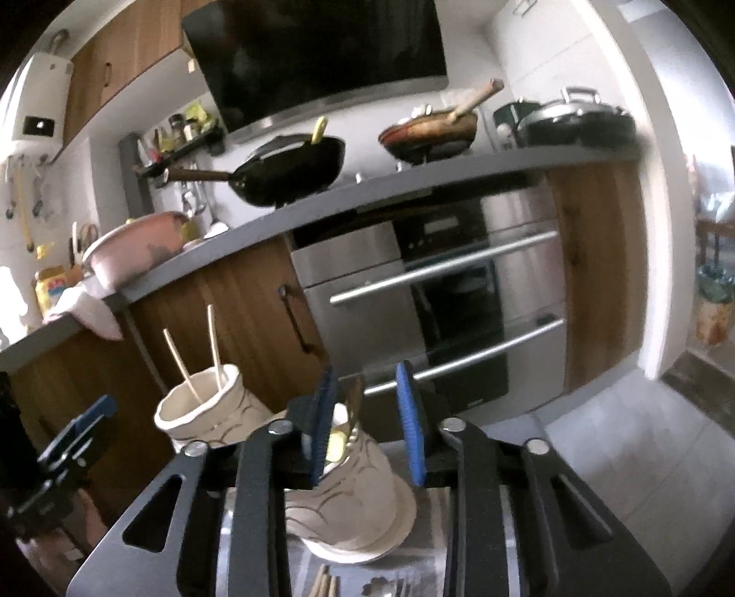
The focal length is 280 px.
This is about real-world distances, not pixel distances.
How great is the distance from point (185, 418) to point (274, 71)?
3.558 ft

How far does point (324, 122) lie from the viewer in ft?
1.781

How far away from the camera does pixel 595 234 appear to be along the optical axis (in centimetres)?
53.5

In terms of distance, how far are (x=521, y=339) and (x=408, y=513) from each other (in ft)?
1.657

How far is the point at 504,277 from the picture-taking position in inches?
21.80

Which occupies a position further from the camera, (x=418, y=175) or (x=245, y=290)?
(x=245, y=290)

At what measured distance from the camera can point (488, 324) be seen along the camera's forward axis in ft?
1.913

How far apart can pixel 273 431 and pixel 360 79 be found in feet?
3.737

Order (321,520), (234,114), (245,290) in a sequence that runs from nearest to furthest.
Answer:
(321,520), (245,290), (234,114)

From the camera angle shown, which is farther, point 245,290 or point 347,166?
point 347,166

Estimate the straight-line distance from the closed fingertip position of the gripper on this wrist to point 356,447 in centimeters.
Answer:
4.6

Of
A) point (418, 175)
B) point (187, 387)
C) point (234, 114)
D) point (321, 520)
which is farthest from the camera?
point (234, 114)

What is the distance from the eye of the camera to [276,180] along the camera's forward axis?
0.634m

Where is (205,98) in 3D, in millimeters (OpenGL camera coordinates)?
(-682, 855, -799)

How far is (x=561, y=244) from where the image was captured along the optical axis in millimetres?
537

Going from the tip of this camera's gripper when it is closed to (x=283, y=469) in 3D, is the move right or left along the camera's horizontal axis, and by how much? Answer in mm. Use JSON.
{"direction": "left", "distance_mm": 24}

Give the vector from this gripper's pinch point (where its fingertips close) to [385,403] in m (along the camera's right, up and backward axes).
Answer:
(0.037, -0.192, -0.488)

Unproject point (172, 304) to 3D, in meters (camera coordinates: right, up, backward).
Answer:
(-0.439, -0.003, -0.526)

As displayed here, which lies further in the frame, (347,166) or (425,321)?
(347,166)

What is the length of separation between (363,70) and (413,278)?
865 millimetres

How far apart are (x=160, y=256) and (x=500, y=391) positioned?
0.876 meters

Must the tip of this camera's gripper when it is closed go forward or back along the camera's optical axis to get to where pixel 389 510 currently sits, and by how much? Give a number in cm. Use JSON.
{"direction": "forward", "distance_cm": 2.7}

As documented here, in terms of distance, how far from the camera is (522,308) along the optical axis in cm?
57.7

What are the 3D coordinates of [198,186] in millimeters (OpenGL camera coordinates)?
(-684, 470, -918)

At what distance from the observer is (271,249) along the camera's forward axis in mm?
512

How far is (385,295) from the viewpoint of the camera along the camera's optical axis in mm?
549

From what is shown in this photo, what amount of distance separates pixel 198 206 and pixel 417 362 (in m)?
1.014
